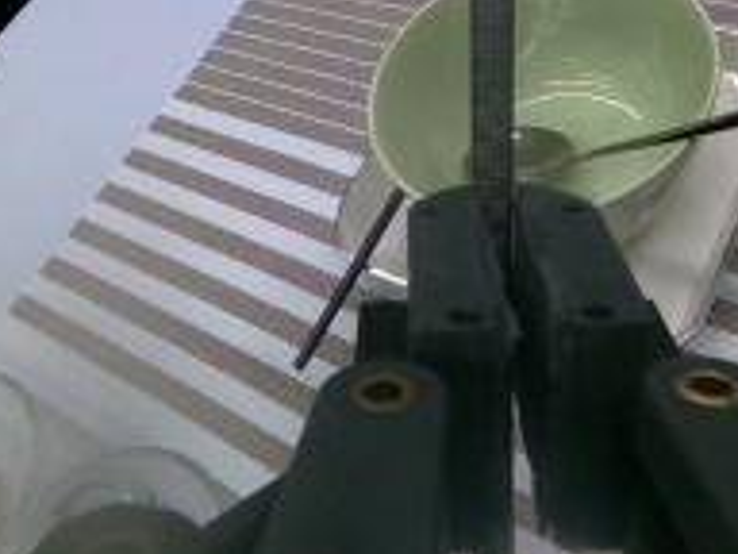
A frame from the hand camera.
What depth would a depth sensor at the camera report for the spot at (x=71, y=255) (centimetres)? 41.0
Can you tell how far the spot at (x=171, y=390) is from the camera (centimetres)? 35.2
Of the spot at (x=724, y=386) and the spot at (x=678, y=36), which one is farther from the camera? spot at (x=678, y=36)
delta depth the spot at (x=351, y=128) vs the spot at (x=324, y=490) (centimetres)? 32.6
What's the distance from my viewpoint to the spot at (x=201, y=228) (centimetres)? 38.9
